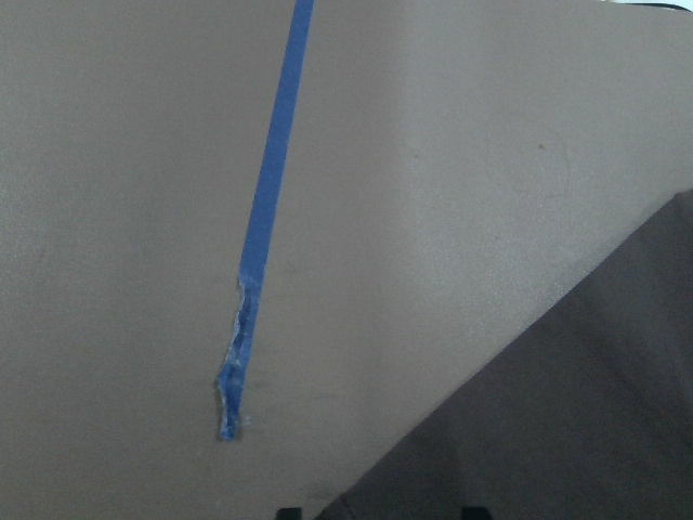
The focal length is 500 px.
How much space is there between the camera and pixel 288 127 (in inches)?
9.12

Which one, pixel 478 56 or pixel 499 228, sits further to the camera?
pixel 478 56

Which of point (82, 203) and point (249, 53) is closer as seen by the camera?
point (82, 203)

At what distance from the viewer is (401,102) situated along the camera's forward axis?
0.24 meters

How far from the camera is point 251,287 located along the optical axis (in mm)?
193

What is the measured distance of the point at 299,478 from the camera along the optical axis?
16.2cm

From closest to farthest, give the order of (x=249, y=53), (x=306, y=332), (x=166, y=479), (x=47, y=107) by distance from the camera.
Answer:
(x=166, y=479), (x=306, y=332), (x=47, y=107), (x=249, y=53)

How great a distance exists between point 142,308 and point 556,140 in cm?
19.7

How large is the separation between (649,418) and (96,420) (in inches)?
7.51

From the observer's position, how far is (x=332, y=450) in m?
0.17

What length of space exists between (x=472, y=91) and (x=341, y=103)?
0.07 metres

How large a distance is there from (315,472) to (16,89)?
21.8 cm

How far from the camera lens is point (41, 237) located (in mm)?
198

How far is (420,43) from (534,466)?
0.21m

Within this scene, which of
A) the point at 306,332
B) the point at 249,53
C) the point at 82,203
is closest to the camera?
the point at 306,332

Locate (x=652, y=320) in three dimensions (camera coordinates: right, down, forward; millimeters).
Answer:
(120, 22, 197)

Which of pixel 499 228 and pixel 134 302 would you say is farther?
pixel 499 228

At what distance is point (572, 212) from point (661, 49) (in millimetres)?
133

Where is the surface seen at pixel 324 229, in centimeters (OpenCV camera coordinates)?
(-0.9, -1.4, 20.7)

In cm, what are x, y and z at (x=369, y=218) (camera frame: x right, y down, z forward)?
(1.0, -1.9, 21.1)

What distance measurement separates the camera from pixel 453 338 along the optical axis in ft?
0.62

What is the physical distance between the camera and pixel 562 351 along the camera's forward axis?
7.42 inches

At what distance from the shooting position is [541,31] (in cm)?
27.5
